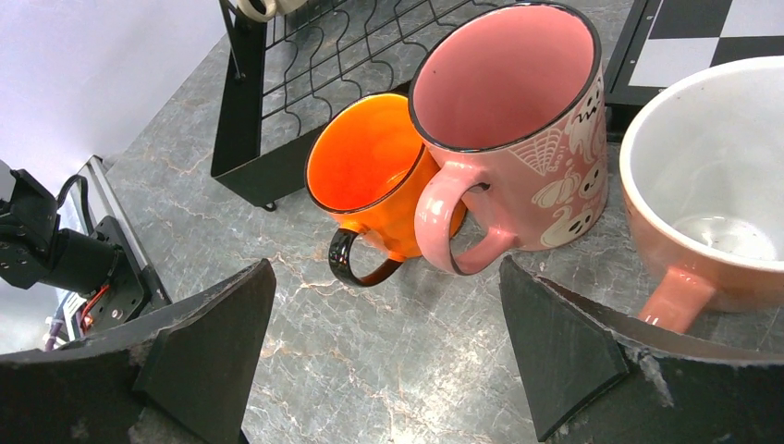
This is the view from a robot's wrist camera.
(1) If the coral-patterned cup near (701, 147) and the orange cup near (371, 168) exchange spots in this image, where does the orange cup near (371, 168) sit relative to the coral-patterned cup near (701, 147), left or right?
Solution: right
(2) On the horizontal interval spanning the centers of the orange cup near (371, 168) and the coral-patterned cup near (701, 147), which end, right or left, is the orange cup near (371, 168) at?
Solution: left
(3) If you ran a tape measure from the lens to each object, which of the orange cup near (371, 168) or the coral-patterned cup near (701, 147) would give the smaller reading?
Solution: the coral-patterned cup
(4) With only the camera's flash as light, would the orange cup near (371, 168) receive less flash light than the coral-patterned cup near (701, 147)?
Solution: yes
